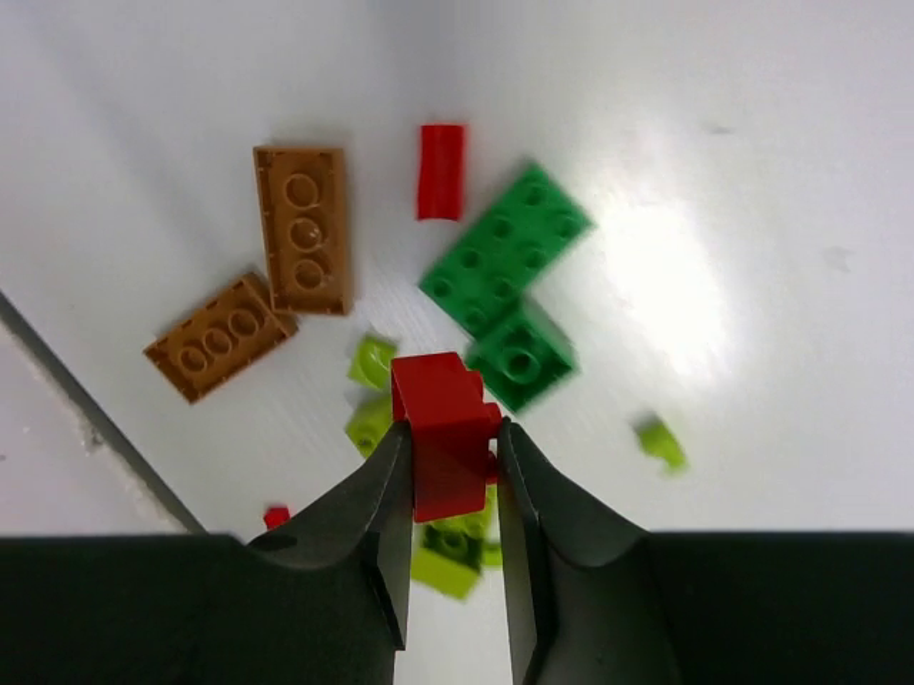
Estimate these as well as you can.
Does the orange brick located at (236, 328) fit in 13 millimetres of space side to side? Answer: No
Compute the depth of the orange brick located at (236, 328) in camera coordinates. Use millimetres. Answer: About 233 millimetres
